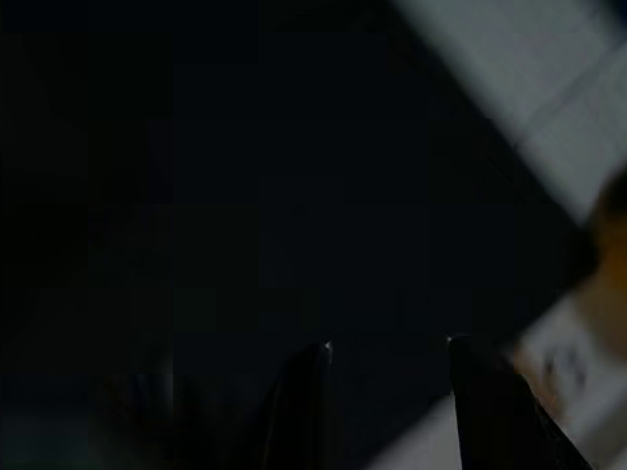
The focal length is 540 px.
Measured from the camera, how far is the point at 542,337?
0.66 m

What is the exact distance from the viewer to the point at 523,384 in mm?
88

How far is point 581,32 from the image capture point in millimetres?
679

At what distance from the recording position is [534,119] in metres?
0.67

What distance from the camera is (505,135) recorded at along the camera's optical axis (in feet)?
2.20

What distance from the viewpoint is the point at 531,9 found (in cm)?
67.7

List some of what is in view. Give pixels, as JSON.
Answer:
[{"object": "dark mat", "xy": [249, 147]}]

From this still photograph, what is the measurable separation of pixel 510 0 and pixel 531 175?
22.1 cm

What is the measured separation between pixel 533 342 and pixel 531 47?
14.72 inches

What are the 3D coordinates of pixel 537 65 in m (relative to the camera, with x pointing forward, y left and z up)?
(0.671, -0.283, 0.214)

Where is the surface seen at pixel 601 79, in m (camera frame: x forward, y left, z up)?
(0.672, -0.367, 0.199)

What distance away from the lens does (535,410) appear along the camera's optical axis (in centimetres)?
8.3

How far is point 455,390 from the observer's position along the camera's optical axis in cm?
9.0
